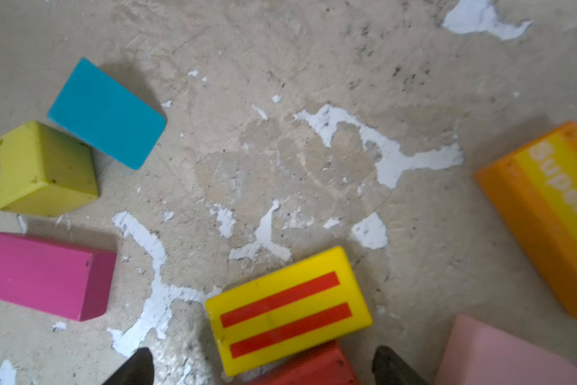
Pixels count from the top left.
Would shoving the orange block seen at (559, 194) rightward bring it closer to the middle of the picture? no
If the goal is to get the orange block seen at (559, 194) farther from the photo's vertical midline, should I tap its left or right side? left
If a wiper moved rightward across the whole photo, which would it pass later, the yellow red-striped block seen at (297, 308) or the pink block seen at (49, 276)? the yellow red-striped block
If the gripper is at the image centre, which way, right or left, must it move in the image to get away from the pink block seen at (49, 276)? right
